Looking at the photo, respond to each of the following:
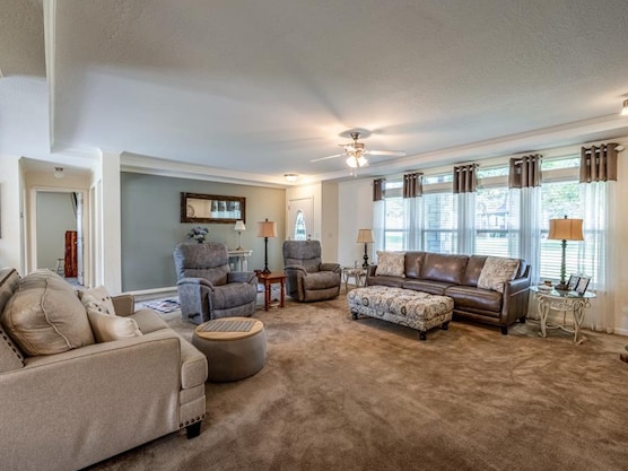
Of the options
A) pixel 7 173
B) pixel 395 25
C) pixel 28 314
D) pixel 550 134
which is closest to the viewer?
pixel 28 314

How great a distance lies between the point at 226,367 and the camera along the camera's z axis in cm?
261

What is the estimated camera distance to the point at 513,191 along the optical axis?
15.4 ft

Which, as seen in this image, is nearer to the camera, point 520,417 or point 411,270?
point 520,417

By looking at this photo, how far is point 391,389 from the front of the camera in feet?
8.34

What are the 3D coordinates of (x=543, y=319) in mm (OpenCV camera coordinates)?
(2751, 999, 3806)

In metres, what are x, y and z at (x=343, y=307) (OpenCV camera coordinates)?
(0.48, 1.16, 5.11)

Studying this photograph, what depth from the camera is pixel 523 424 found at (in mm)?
2095

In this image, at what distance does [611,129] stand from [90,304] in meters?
5.30

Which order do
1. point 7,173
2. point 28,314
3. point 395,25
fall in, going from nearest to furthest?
point 28,314 < point 395,25 < point 7,173

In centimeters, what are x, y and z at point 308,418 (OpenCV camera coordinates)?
(-3, 123, 215)

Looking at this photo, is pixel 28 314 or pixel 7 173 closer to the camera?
pixel 28 314

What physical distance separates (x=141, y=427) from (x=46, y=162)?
5.62 meters

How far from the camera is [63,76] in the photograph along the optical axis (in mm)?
2533

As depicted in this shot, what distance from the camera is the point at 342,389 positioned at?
8.32ft

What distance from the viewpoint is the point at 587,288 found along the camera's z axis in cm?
400

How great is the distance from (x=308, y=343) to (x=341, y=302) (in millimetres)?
2078

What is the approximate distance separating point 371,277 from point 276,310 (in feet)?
5.58

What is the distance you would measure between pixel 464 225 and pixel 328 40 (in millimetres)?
4090

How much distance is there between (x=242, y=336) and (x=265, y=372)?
430 mm

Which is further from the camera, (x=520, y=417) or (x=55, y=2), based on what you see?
(x=520, y=417)

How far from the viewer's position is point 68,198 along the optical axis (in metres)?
9.27

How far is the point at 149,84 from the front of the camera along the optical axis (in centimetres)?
270
